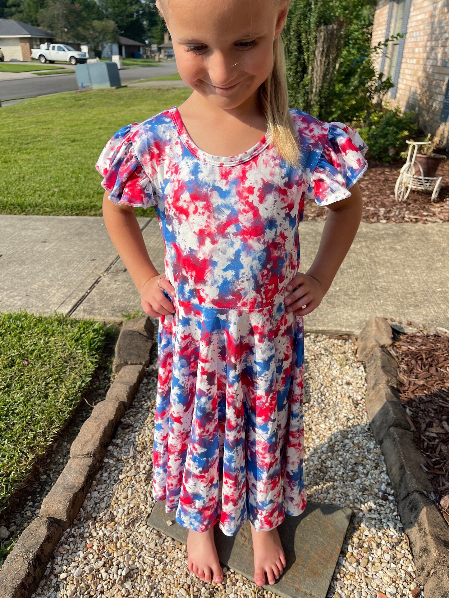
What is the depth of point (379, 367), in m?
2.580
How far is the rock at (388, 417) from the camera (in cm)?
228.7
